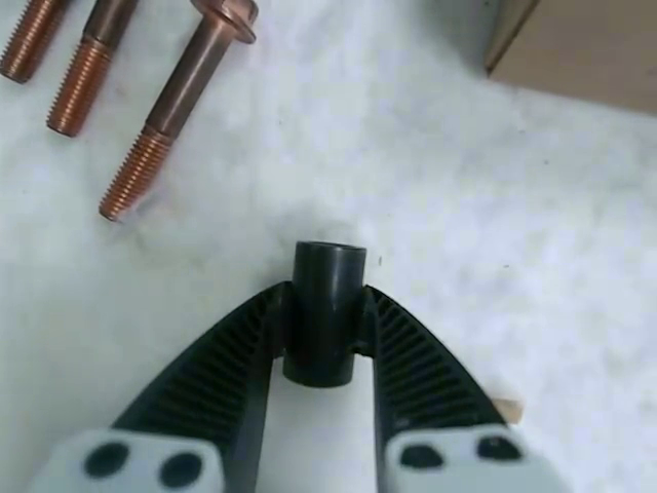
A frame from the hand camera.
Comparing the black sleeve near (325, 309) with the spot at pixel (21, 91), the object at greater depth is the spot at pixel (21, 91).
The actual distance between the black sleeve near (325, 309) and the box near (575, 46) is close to three inches.
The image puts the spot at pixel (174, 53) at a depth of five inches.
